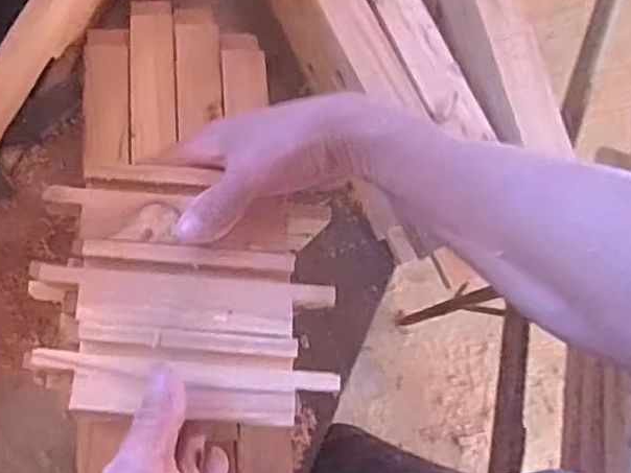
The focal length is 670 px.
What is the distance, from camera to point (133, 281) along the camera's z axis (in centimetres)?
39.1

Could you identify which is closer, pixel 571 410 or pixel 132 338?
pixel 132 338

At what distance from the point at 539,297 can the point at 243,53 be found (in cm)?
32.4

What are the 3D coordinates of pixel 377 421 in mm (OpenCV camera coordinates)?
(106, 361, 1394)

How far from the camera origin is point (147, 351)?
385 millimetres

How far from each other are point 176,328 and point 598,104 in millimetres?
1425

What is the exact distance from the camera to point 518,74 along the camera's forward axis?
0.564 meters

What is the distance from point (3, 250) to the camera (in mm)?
526

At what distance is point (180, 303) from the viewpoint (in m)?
0.396

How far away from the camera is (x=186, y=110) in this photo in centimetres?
54.5

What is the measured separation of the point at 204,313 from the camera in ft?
1.308

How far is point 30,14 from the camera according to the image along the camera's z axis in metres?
0.455

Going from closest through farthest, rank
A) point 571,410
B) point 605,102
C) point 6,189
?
point 6,189 < point 571,410 < point 605,102

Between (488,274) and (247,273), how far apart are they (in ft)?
0.446

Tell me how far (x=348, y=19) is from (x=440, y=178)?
0.221 metres

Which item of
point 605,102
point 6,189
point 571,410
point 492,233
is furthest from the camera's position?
point 605,102

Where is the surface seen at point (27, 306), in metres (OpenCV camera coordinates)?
(-0.239, 0.058, 0.520)

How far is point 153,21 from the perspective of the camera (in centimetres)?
55.8

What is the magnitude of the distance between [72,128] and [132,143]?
74 millimetres

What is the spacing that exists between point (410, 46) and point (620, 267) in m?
0.283

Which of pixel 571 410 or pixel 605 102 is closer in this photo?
pixel 571 410

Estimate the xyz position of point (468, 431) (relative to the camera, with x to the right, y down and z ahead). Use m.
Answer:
(0.283, 0.382, 1.438)
